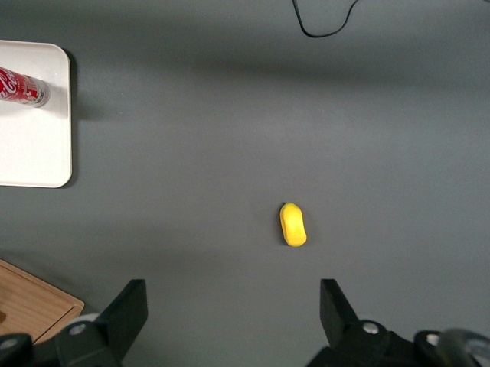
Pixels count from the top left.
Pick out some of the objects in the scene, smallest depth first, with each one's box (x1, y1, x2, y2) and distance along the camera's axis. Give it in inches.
1. red soda can: [0, 67, 50, 107]; 19.4 in
2. wooden board: [0, 260, 84, 343]; 20.8 in
3. white tray: [0, 41, 71, 187]; 22.1 in

